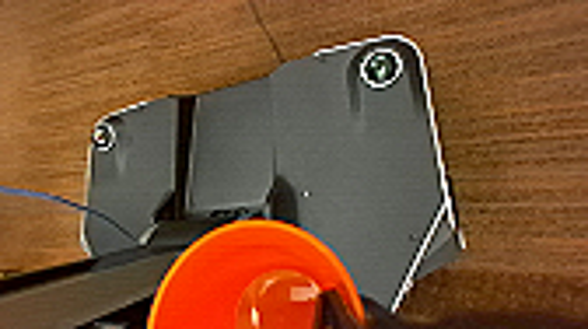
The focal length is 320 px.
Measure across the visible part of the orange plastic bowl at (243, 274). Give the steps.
Real size ≈ 7.4 cm
Edge pixels: (169, 274), (348, 274)
Size in pixels = 348 - 169 = 179 px
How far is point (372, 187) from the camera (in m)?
0.416
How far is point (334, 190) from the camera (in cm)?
43.4
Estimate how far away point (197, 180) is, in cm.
58.0
